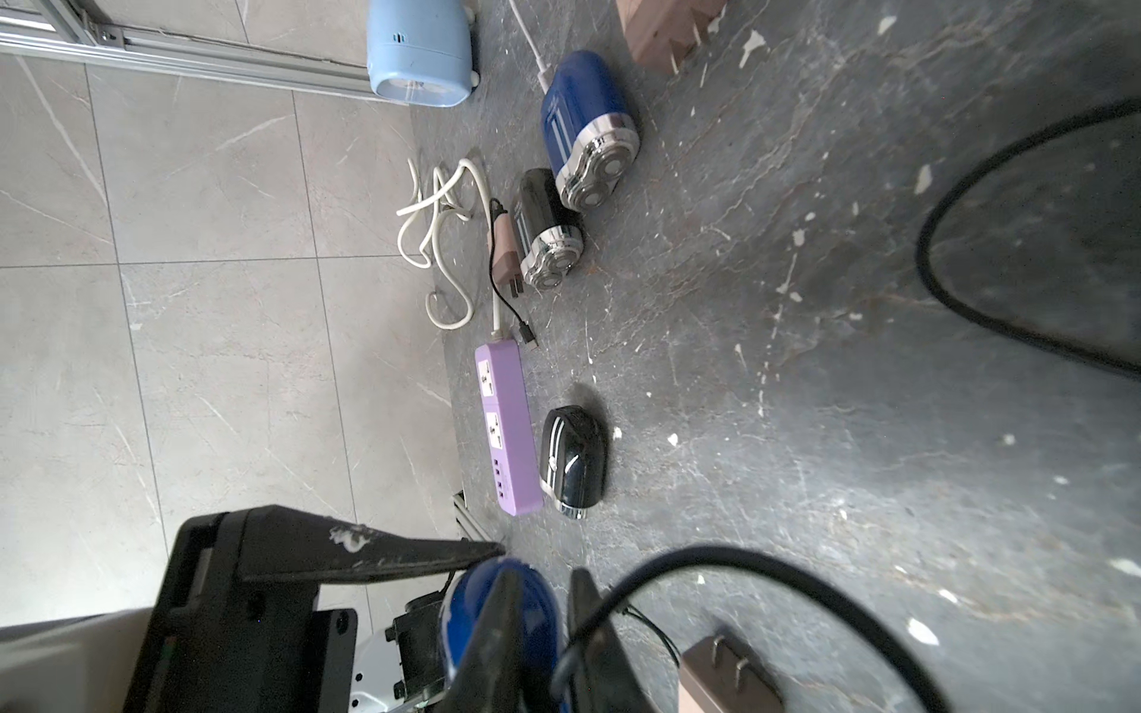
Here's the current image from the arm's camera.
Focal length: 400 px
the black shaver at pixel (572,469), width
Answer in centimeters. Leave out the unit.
4.6
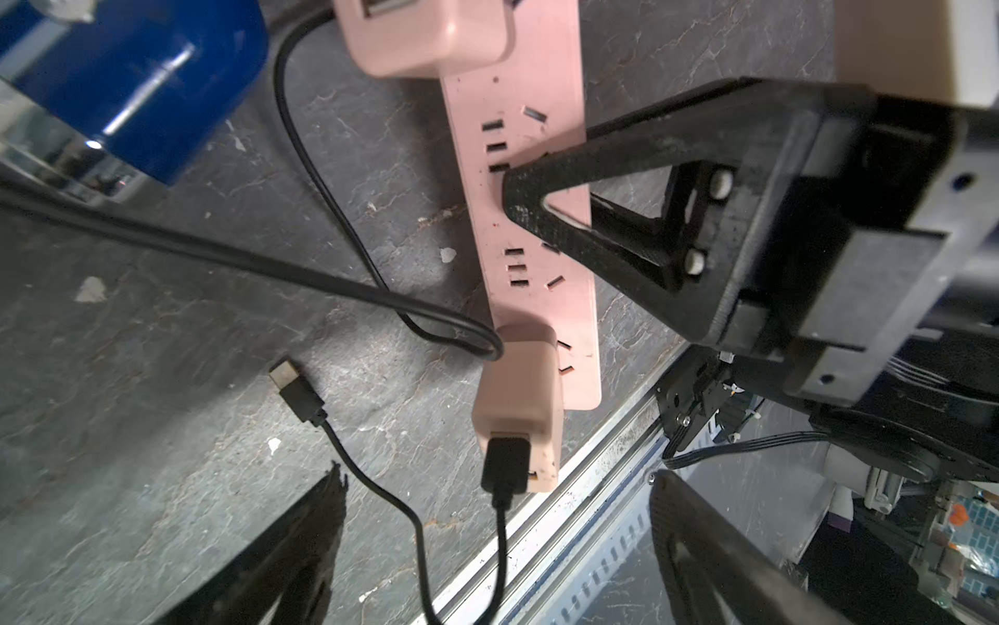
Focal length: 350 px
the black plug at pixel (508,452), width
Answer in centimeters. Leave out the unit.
1.4
